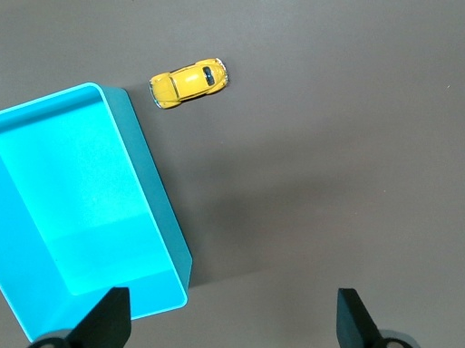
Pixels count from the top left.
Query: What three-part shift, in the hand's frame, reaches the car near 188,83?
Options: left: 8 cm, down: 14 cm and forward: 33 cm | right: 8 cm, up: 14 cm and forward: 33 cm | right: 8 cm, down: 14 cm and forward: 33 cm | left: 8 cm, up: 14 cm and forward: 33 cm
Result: left: 8 cm, up: 14 cm and forward: 33 cm
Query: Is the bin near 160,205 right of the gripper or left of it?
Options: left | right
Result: left
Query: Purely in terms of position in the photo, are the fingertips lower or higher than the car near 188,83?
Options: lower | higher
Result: lower
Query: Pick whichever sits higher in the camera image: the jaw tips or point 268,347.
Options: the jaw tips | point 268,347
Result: the jaw tips
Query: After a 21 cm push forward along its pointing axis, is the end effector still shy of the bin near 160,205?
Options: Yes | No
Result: Yes
